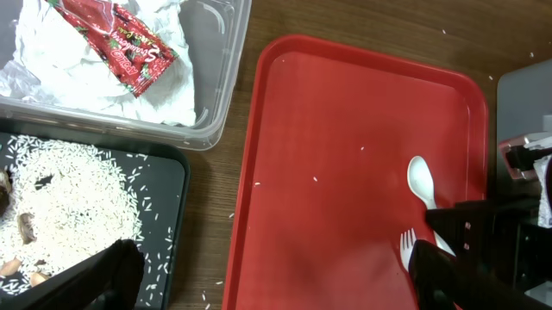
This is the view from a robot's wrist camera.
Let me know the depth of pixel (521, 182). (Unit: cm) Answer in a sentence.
The range from the camera to pixel (521, 182) is 34.7 cm.
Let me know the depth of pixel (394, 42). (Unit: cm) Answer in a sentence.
In this image, the depth of pixel (394, 42) is roughly 36.1 cm.
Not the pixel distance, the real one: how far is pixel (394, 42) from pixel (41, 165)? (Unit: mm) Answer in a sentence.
In the real scene, pixel (394, 42) and pixel (41, 165) are separated by 419 mm, point to point.
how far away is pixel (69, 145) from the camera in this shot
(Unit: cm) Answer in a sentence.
The camera sees pixel (69, 145) at a depth of 27.0 cm.
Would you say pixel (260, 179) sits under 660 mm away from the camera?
yes
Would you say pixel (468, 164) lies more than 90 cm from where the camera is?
no
